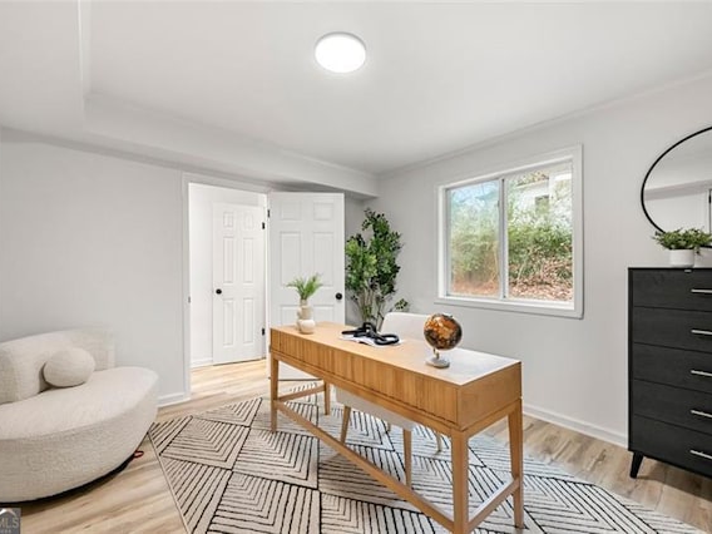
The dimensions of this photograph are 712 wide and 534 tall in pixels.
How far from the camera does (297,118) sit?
9.21 feet

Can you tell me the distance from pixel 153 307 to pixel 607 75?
3.77 metres

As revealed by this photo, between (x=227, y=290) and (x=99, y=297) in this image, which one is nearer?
(x=99, y=297)

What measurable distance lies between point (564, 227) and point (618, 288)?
2.10 feet

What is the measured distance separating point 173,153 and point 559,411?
3755mm

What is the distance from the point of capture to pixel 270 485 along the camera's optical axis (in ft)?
6.55

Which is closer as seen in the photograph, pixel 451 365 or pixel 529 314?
pixel 451 365

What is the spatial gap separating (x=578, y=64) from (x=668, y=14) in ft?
1.42

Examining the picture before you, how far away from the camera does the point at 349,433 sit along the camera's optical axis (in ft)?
8.66

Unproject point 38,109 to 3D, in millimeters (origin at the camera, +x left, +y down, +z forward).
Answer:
(1972, -976, 2123)

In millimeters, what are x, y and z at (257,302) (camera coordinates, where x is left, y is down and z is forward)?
(1384, 498, 4905)

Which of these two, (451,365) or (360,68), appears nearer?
(451,365)

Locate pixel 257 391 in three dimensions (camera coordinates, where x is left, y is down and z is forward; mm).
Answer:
(996, 1254, 3530)

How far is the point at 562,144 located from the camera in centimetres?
285

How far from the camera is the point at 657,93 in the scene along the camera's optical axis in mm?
2393

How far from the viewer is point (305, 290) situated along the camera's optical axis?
8.24ft

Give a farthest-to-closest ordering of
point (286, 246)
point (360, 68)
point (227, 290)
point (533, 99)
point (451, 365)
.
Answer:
point (227, 290), point (286, 246), point (533, 99), point (360, 68), point (451, 365)

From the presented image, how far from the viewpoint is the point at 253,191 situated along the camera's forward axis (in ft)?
12.4

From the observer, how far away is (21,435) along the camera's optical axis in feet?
5.46

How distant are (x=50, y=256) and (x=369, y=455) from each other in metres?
2.73

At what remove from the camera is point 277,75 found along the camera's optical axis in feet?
7.11

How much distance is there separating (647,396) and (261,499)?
2227mm

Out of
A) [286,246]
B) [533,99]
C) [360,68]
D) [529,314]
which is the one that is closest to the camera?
[360,68]
